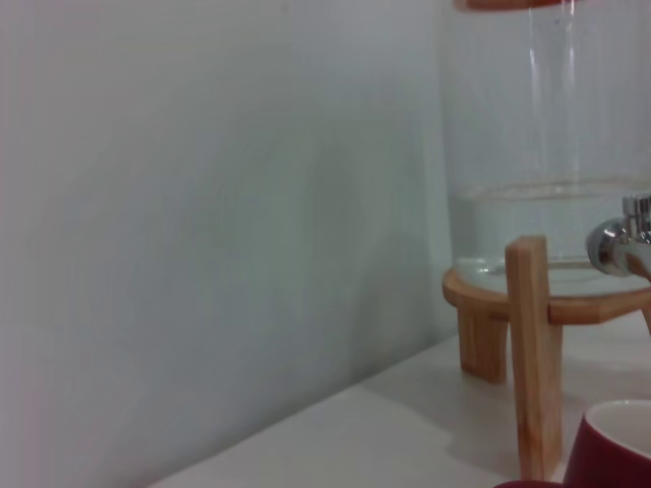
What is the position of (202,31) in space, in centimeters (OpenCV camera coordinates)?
(-7.4, -13.9, 40.1)

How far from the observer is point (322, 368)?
0.506 meters

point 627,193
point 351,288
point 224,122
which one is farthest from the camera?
point 351,288

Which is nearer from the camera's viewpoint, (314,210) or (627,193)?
(627,193)

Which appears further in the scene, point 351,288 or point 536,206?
point 351,288

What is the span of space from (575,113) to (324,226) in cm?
20.1

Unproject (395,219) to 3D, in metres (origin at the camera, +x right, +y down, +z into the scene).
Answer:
(0.067, -0.024, 0.543)

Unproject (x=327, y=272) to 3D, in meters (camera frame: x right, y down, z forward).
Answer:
(0.007, 0.021, 0.497)

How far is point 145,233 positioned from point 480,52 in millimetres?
236

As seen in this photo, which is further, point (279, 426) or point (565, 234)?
point (279, 426)

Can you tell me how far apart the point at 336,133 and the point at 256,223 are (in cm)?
10.1

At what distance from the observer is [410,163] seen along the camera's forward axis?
1.796 ft

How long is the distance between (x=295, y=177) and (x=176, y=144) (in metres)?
0.100

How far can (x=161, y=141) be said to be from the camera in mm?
391

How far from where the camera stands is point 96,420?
1.261 ft

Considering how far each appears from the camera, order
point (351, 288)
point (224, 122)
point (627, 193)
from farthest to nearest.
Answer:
point (351, 288) > point (224, 122) > point (627, 193)

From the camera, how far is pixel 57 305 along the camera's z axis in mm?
361

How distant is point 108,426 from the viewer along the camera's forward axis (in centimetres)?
39.0

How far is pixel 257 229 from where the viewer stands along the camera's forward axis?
17.63 inches

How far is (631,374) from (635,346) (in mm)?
63

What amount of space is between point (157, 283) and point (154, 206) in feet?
0.162

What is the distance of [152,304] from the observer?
400 millimetres

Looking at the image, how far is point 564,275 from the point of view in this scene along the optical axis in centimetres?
36.7
